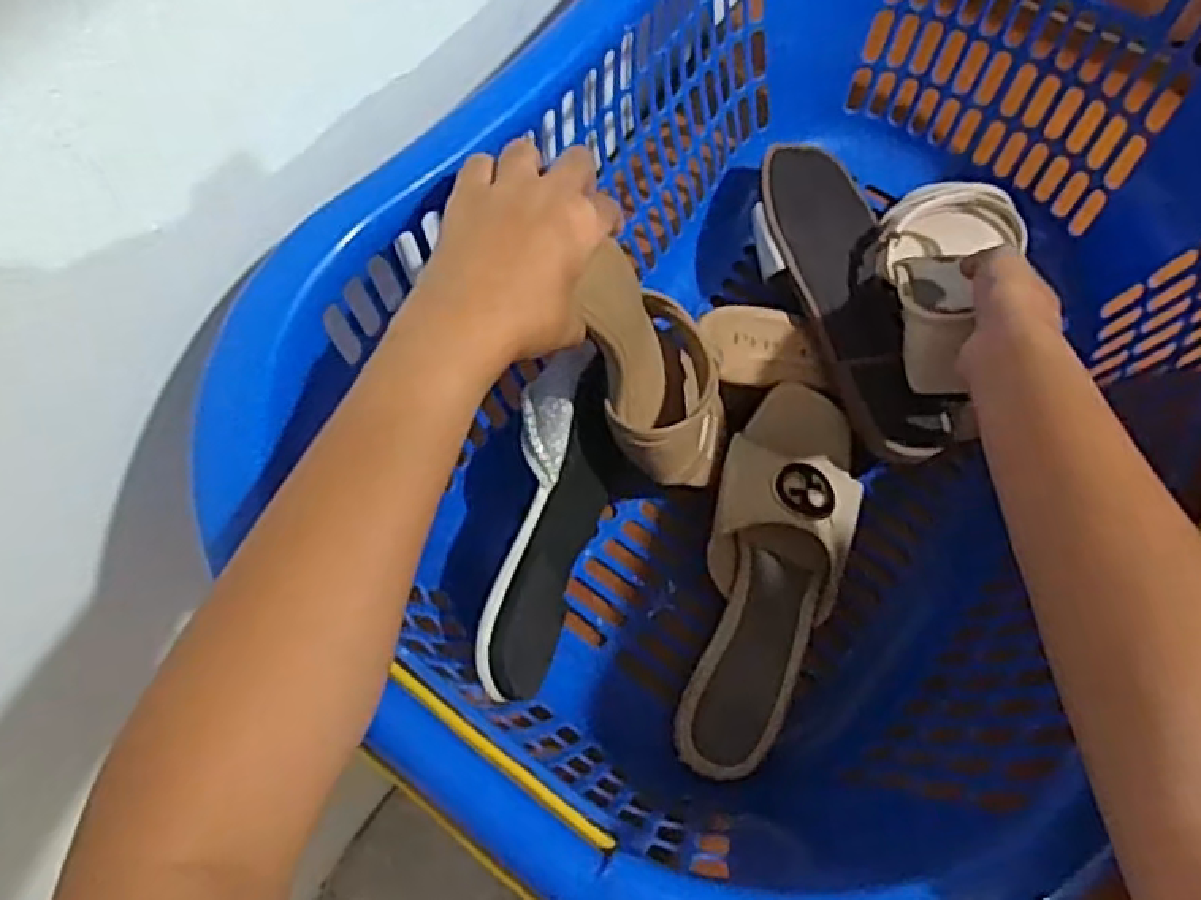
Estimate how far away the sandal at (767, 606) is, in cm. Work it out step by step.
Edges: (807, 386), (734, 781)
Physical size ~ 23.1 cm
Size in pixels = sqrt((807 - 734)**2 + (781 - 386)**2) = 402 px
Focal length ~ 910 px
Depth = focal length * physical size / size in pixels = 910 * 23.1 / 402 = 52.3 cm
